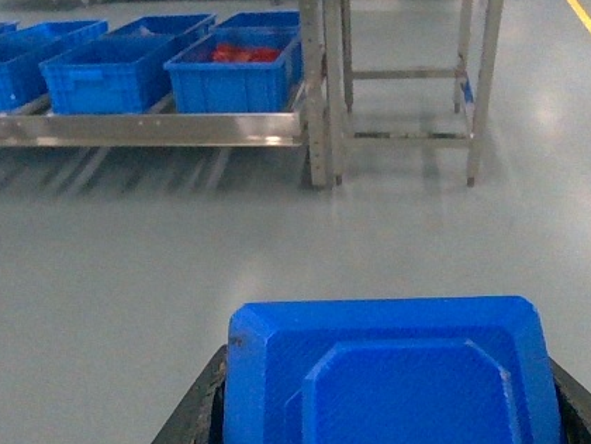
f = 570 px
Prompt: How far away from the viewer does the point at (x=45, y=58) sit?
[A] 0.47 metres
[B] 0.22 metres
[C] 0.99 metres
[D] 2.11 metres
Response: D

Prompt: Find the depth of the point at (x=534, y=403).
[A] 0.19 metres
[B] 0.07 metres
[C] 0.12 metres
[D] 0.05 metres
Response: B

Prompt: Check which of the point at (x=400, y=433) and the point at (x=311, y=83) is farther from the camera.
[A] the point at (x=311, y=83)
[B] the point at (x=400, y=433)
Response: A

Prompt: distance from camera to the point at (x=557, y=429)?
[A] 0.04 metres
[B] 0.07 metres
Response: B

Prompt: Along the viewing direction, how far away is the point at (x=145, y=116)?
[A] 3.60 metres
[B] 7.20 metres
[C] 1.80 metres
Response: C

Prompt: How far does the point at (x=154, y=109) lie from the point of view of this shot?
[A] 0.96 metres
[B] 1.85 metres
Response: B

